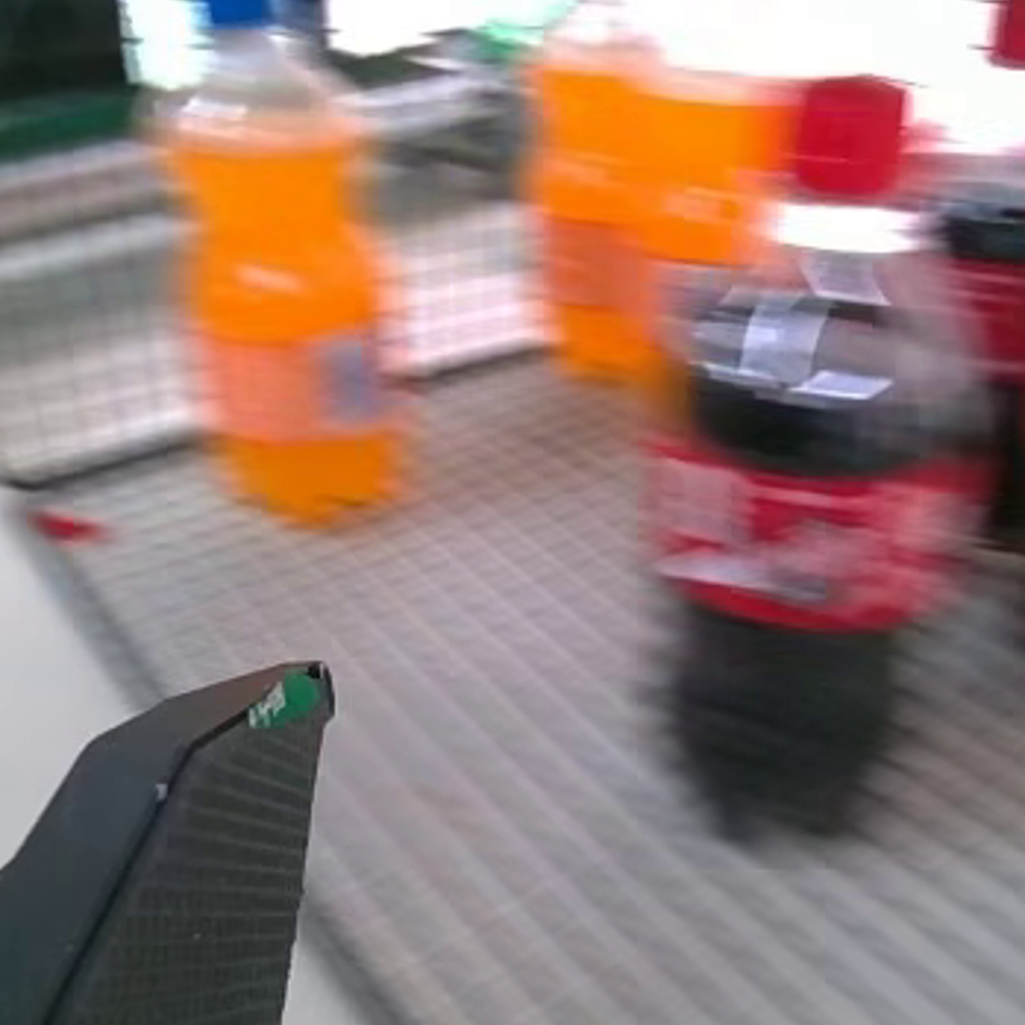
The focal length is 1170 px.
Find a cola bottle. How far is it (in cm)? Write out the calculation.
Location: (823, 459)
Endpoints: (820, 83), (820, 829)
Apparent span = 829 − 83 = 746 px
Physical span ≈ 14.8 cm
Depth = focal length × physical span / apparent span = 1170 × 14.8 / 746 = 23.2 cm
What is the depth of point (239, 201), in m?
0.32
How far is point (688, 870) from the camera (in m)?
0.27
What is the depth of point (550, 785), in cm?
28.9
